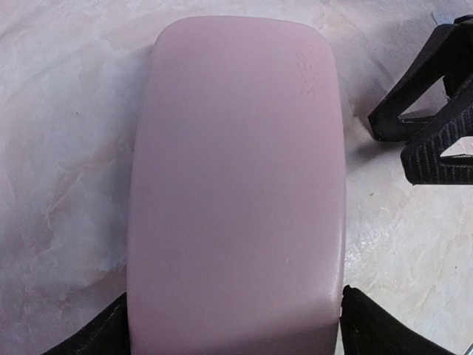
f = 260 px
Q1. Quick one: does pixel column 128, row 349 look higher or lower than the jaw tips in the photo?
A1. lower

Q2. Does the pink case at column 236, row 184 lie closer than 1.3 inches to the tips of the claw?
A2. nope

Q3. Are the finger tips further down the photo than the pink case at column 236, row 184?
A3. yep

